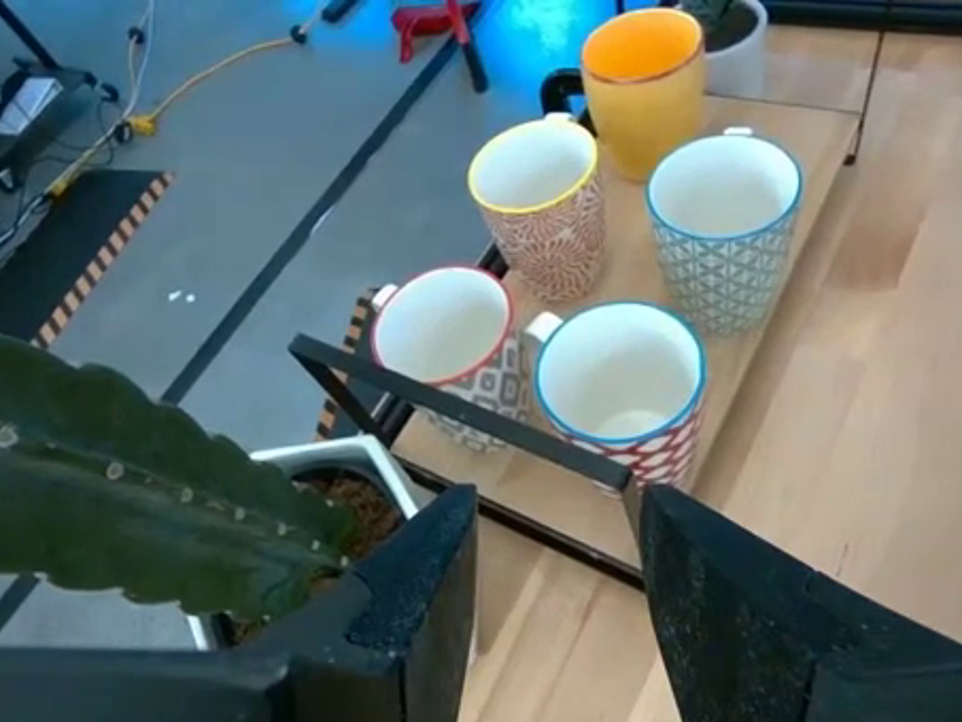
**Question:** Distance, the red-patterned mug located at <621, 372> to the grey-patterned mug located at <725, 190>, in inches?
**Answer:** 5.3 inches

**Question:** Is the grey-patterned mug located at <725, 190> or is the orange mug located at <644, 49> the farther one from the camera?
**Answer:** the orange mug

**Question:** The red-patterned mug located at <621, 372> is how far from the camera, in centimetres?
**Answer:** 38.5 centimetres

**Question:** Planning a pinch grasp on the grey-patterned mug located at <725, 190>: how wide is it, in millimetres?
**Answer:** 75 millimetres

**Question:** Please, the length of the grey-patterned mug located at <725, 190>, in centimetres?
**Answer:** 12.6 centimetres

